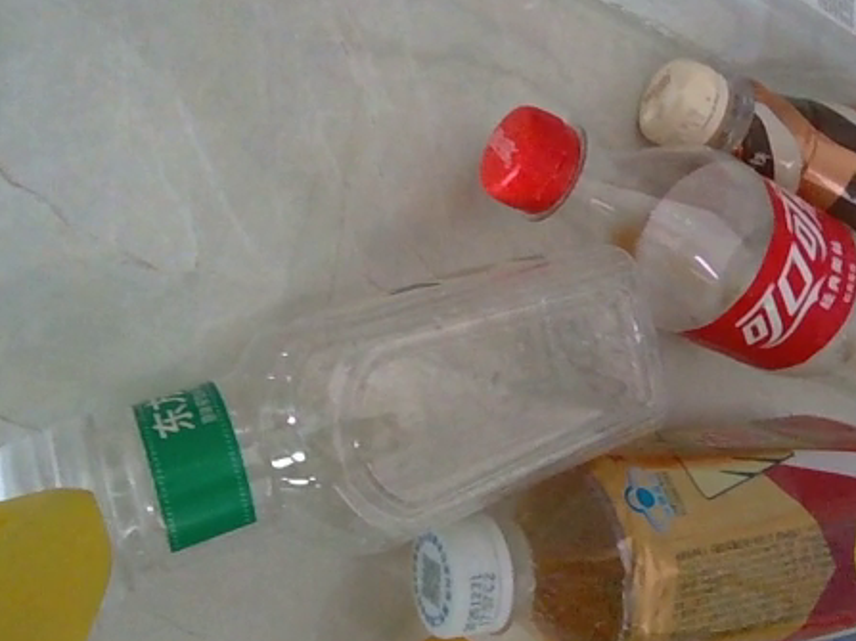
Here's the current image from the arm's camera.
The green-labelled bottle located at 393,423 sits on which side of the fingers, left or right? The green-labelled bottle located at 393,423? left.
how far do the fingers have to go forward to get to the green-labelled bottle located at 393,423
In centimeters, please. Still 7.1cm.
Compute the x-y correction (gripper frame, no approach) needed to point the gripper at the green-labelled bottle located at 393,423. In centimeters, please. It's 2.0cm to the left and 4.2cm down.
